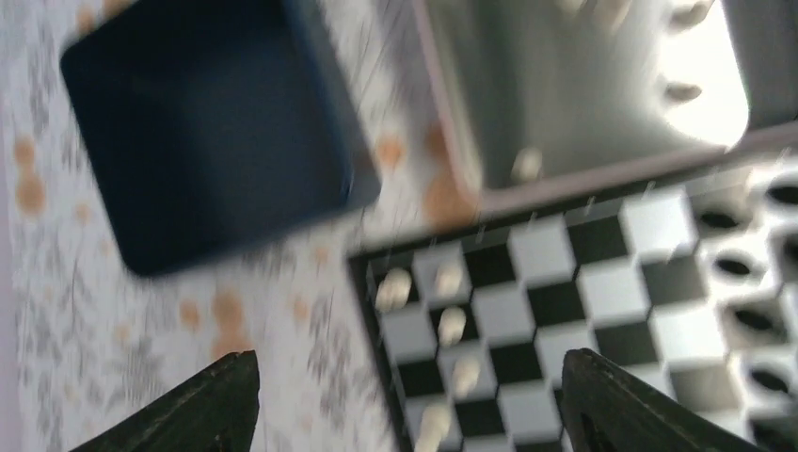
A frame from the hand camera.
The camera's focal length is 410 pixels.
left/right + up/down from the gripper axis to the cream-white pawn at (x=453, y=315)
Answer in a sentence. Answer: The gripper should go 3.0 centimeters to the right and 9.3 centimeters down.
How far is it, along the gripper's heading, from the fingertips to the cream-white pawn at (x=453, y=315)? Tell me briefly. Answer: 14.2 centimeters or so.
